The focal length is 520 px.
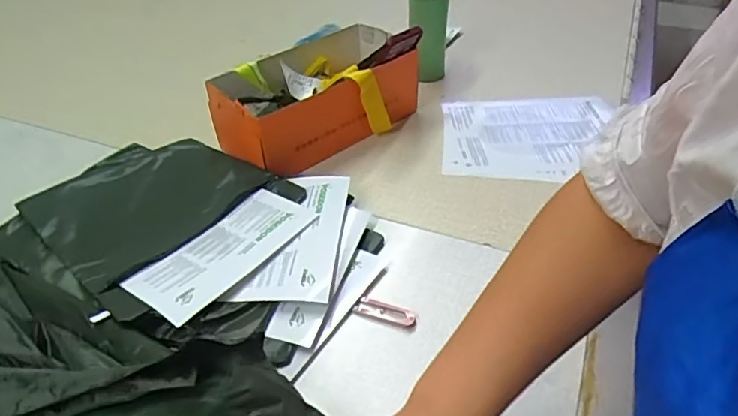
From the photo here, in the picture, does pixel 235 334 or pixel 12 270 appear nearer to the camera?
pixel 235 334

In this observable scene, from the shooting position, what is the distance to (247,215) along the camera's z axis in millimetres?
655

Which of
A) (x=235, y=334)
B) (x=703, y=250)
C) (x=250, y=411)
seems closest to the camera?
(x=703, y=250)

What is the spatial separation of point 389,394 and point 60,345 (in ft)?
1.098

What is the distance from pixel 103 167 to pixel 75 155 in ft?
0.327

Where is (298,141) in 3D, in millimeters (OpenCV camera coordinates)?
(-102, -95, 748)

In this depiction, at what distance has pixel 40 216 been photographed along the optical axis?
0.659 metres

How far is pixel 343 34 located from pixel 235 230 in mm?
440

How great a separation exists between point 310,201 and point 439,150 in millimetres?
261

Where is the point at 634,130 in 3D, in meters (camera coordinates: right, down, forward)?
(0.169, -0.049, 0.331)

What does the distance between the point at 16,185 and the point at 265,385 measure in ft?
1.979

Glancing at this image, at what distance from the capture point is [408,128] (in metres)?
0.892

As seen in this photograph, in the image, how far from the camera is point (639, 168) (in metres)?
0.326

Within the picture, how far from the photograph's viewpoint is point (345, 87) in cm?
76.1

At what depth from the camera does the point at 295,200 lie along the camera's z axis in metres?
0.674

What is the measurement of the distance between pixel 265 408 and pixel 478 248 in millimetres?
340

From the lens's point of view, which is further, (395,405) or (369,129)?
(369,129)

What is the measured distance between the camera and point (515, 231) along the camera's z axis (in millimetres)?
681

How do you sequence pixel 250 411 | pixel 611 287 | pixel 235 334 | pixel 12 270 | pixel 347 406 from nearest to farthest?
1. pixel 611 287
2. pixel 250 411
3. pixel 347 406
4. pixel 235 334
5. pixel 12 270

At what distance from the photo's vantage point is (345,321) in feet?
1.861

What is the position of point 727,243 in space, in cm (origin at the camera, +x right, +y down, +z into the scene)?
(14.4, 1.4, 20.9)

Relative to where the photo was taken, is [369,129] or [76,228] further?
[369,129]

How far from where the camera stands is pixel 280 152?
0.734 metres
